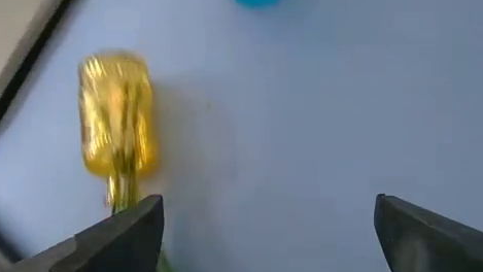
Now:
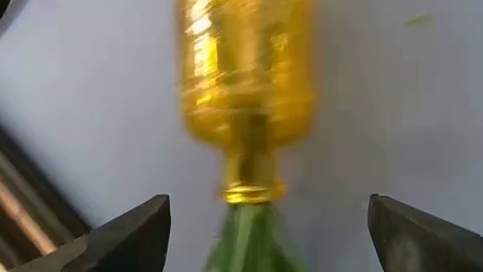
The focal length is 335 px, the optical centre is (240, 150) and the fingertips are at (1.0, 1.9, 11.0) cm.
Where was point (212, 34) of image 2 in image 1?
[98, 114]
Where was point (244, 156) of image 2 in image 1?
[119, 178]
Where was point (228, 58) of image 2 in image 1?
[106, 125]
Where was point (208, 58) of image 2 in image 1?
[97, 126]
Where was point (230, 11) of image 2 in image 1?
[106, 102]
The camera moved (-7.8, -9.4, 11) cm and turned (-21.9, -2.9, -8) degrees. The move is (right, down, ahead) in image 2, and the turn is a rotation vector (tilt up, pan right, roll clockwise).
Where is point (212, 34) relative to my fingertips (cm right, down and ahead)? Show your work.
Match in image 1: (98, 114)
Lens distortion: small
Without the rotation = (98, 114) rotated by (21.9, 2.9, 8) degrees = (117, -48)
Parallax in x = 117 - 212 = -95 px
Pixels from centre = 117 - 240 = -123 px
Depth = (focal length * move right - pixels from centre * move ahead) / parallax = (335 * (-7.8) - (-123) * 11) / (-95) = (-2613 - (-1353)) / (-95) = -1260 / (-95) = 13.3 cm
Right of the camera = (x - centre x) * depth / focal length = (212 - 240) * 13.3 / 335 = -1.1 cm
Down from the camera = (y - centre y) * depth / focal length = (34 - 150) * 13.3 / 335 = -4.6 cm
From the fingertips = (right, down, depth) - fingertips = (-1.1, -4.6, 13.3) - (1.0, 1.9, 11.0) = (-2.1, -6.5, 2.3) cm
Between the fingers? no
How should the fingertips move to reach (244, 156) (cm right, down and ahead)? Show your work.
Match in image 1: (119, 178)
Lens distortion: small
Without the rotation = (119, 178) rotated by (21.9, 2.9, 8) degrees = (139, 31)
Parallax in y = 31 - 156 = -125 px
Pixels from centre = 31 - 150 = -119 px
Depth = (focal length * move down - pixels from centre * move ahead) / parallax = (335 * (-9.4) - (-119) * 11) / (-125) = (-3149 - (-1309)) / (-125) = -1840 / (-125) = 14.7 cm
Right of the camera = (x - centre x) * depth / focal length = (244 - 240) * 14.7 / 335 = 0.2 cm
Down from the camera = (y - centre y) * depth / focal length = (156 - 150) * 14.7 / 335 = 0.3 cm
From the fingertips = (right, down, depth) - fingertips = (0.2, 0.3, 14.7) - (1.0, 1.9, 11.0) = (-0.8, -1.6, 3.7) cm
Between the fingers? no
